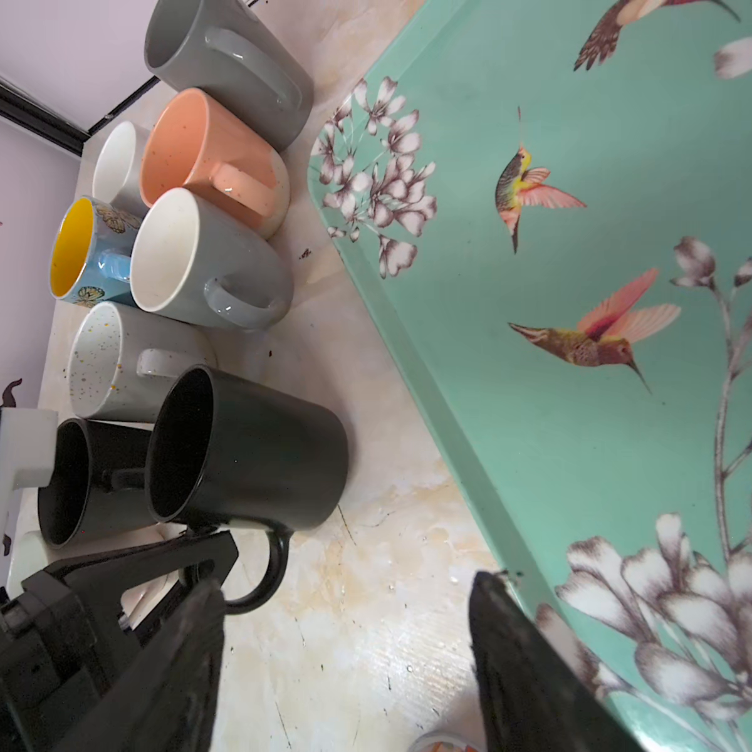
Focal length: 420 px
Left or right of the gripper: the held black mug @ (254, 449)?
Left
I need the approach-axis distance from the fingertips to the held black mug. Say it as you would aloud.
Twelve centimetres
